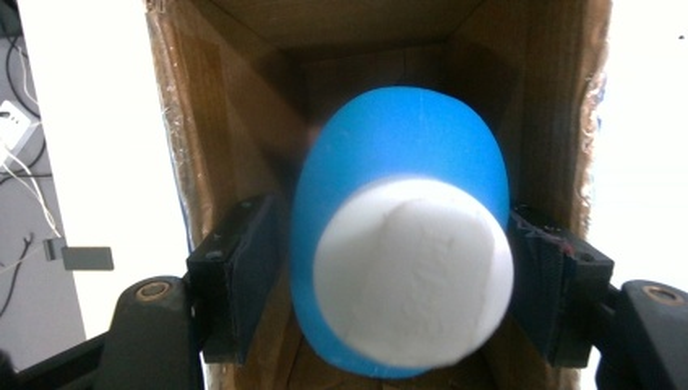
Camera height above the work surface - 25.4 cm
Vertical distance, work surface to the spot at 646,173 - 0.0 cm
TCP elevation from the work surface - 14.4 cm
